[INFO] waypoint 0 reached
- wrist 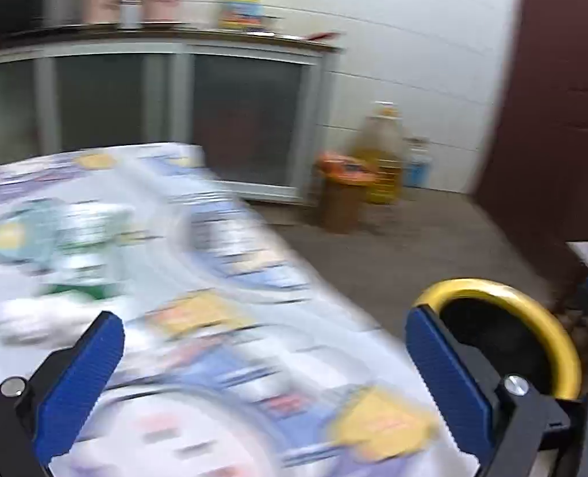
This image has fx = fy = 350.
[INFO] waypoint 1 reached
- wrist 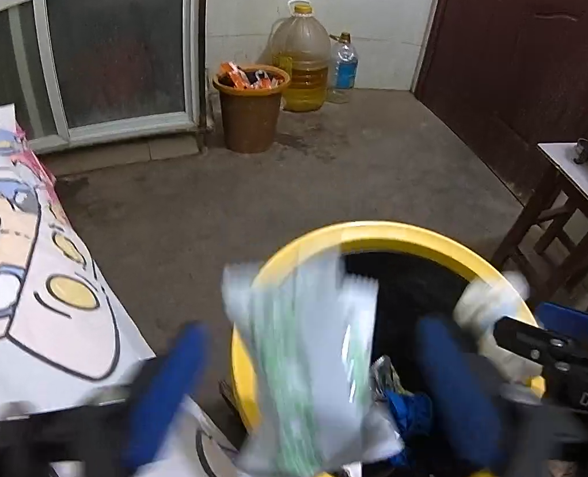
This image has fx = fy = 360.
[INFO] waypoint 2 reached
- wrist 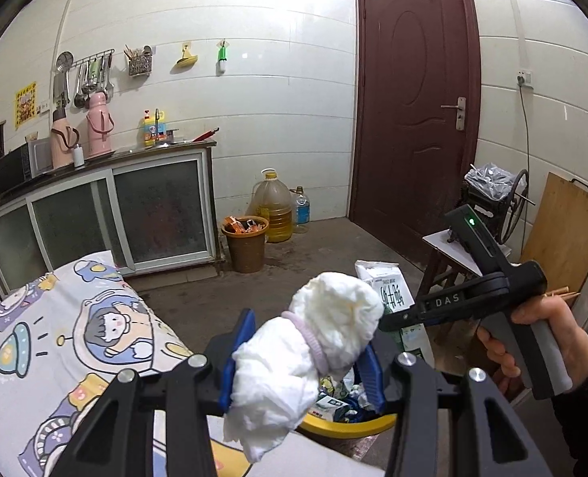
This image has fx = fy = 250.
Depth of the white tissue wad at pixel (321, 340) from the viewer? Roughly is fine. 4in
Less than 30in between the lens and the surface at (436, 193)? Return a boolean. false
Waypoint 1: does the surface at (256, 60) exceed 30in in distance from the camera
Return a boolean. true
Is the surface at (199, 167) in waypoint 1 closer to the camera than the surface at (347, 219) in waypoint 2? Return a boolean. true
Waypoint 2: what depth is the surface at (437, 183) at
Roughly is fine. 49in
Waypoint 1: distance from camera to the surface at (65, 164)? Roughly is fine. 42in
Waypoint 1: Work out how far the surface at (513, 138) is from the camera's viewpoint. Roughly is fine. 48in
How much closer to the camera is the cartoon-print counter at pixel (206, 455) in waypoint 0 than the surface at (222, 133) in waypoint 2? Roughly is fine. 53in
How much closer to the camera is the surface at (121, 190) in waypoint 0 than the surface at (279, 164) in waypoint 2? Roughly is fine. 53in
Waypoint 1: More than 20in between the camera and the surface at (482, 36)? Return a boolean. true
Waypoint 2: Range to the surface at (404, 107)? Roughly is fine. 52in
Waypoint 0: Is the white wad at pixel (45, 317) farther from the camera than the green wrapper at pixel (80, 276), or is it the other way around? the green wrapper
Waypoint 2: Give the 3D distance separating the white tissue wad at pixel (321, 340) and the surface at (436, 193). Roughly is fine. 58in
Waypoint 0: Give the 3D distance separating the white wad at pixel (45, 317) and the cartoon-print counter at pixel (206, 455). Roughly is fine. 7in
